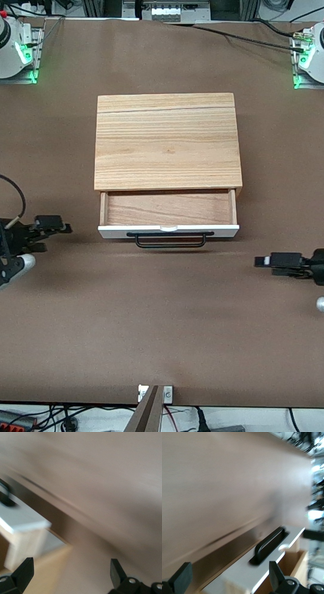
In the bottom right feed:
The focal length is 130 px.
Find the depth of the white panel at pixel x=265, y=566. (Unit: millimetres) 360 millimetres
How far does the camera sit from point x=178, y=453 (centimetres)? 29.0 centimetres
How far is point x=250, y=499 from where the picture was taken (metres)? 0.528 metres
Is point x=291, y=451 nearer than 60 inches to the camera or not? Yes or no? yes
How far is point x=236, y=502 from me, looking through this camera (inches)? 18.3 inches
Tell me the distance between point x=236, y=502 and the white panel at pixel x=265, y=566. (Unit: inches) 9.0 inches
